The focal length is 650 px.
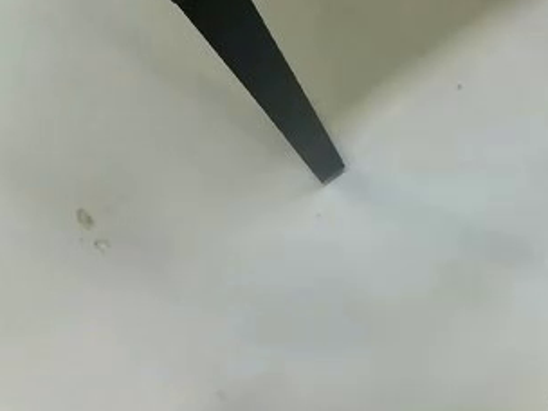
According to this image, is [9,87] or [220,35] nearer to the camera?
[220,35]

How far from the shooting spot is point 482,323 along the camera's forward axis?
0.736 feet

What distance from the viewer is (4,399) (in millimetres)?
260

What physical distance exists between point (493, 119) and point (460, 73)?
22mm

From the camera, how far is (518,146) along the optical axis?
0.759 feet

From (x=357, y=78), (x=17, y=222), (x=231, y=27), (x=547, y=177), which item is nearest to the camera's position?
(x=231, y=27)

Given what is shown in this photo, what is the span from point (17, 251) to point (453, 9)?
0.207 meters

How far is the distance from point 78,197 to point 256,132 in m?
0.080

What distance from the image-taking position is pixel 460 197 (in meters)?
0.233

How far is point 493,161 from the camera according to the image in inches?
9.16

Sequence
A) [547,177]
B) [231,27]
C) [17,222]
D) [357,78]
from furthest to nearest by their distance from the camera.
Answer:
[17,222] > [357,78] > [547,177] > [231,27]

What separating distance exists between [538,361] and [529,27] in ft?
0.421

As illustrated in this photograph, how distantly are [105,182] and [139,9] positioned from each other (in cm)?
7.8

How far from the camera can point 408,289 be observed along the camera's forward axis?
0.232m

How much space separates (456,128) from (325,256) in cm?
6.9

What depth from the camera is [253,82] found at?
148mm

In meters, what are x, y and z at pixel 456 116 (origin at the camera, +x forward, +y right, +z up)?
(0.238, 0.068, 0.034)

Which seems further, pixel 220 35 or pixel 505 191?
pixel 505 191

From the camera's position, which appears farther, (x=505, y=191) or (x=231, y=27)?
(x=505, y=191)

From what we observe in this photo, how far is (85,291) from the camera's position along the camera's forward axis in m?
0.259

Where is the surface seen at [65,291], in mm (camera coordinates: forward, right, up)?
(261, -87, -35)

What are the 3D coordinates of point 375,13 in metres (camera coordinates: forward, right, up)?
(0.252, 0.040, 0.077)

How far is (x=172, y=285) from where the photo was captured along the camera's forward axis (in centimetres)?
25.2
